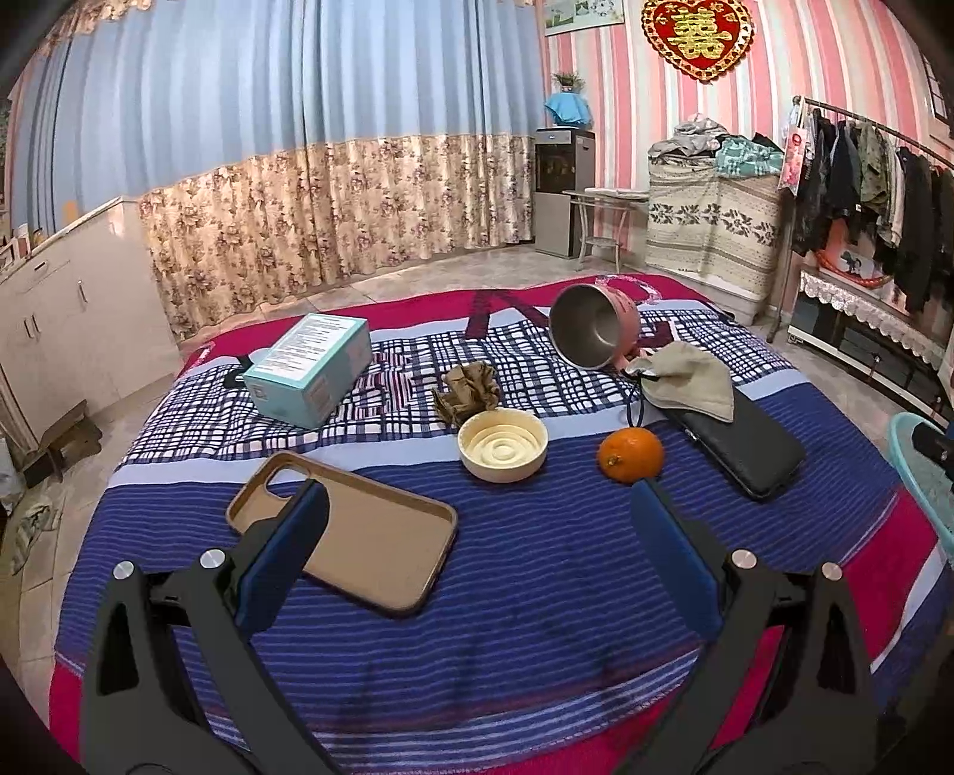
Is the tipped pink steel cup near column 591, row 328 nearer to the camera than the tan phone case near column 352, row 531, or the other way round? the tan phone case
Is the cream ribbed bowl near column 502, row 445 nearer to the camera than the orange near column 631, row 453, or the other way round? the orange
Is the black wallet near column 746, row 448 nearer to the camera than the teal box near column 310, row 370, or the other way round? the black wallet
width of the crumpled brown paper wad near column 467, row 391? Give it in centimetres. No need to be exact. 5 centimetres
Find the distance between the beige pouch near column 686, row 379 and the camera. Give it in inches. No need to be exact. 10 inches
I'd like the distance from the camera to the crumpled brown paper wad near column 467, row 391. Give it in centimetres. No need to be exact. 28 centimetres
